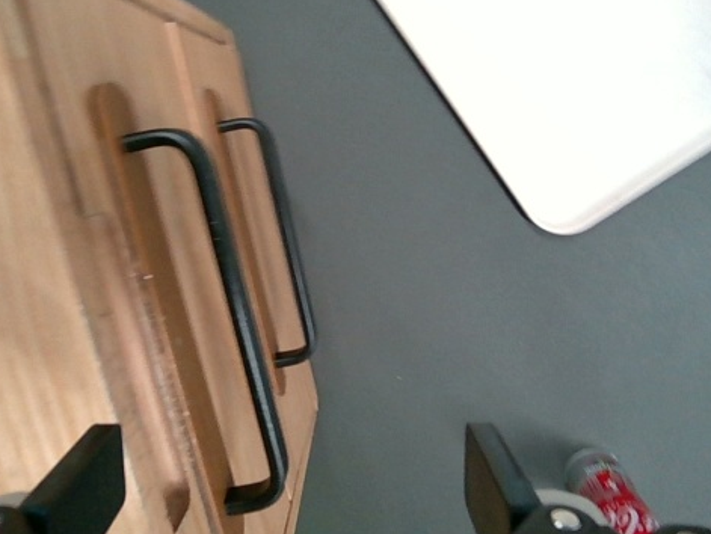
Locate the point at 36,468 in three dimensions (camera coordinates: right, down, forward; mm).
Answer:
(-107, 68, 192)

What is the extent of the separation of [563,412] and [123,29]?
1.594 ft

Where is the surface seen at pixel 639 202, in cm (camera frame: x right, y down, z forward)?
(23.8, -5.5, 49.8)

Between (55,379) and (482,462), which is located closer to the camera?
(482,462)

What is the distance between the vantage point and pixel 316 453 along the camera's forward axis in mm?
574

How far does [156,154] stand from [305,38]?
0.263m

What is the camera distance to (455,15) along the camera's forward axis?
46.1 cm

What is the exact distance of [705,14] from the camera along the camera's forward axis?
1.495ft

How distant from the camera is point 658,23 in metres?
0.459

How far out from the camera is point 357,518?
0.591 metres

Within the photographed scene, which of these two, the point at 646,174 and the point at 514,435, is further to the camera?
the point at 514,435

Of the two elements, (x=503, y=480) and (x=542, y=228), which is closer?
(x=503, y=480)

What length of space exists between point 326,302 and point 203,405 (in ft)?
0.946

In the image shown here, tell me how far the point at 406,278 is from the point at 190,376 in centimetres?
30.6

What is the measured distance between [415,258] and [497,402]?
0.157 meters

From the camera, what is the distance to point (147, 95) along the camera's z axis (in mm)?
260

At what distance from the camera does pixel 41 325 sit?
0.584 feet

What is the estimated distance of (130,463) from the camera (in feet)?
0.609

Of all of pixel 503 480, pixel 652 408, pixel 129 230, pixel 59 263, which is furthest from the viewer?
pixel 652 408

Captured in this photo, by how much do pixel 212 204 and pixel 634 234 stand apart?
0.403 m

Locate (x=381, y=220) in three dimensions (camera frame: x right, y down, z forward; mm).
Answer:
(22, -41, 510)

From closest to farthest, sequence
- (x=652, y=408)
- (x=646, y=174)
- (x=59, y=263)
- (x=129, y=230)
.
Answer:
(x=59, y=263) → (x=129, y=230) → (x=646, y=174) → (x=652, y=408)

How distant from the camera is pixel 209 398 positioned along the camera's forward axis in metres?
0.256
